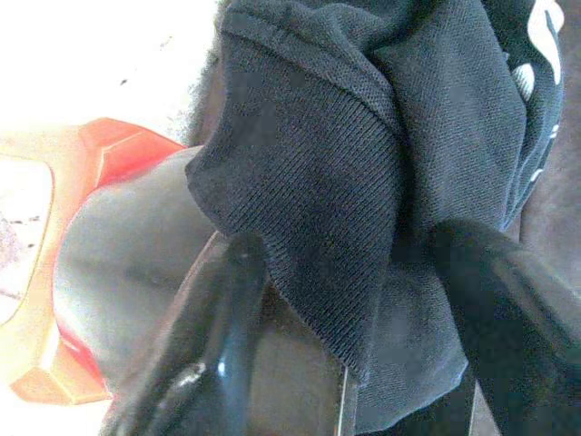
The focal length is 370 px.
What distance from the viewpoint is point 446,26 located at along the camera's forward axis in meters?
0.103

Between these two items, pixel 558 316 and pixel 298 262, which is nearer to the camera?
pixel 558 316

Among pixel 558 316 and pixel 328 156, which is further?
pixel 328 156

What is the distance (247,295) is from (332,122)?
0.052 metres

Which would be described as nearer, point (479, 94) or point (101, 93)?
point (479, 94)

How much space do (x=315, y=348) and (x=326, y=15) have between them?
0.088 m

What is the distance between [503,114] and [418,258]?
4.8cm

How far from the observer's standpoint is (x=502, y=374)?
71 mm

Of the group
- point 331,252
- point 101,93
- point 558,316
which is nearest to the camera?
point 558,316

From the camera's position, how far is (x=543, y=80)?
111 millimetres

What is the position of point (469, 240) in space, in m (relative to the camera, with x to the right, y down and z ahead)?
(0.041, 0.006, 0.084)

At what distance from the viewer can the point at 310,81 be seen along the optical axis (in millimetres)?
100

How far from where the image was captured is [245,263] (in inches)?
3.29

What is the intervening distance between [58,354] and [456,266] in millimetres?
360

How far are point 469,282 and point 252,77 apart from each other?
0.271ft

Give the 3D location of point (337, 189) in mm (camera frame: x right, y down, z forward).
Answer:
(12, -6, 95)

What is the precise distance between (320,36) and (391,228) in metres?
0.053

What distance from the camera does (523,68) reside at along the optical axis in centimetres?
10.9

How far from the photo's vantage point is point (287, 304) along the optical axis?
0.319 feet

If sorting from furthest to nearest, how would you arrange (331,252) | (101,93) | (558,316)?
(101,93) → (331,252) → (558,316)

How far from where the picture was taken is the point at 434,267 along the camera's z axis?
98mm

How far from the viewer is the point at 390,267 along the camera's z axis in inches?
3.97

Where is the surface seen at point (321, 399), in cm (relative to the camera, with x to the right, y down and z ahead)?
(0.8, 4.8, 9.5)
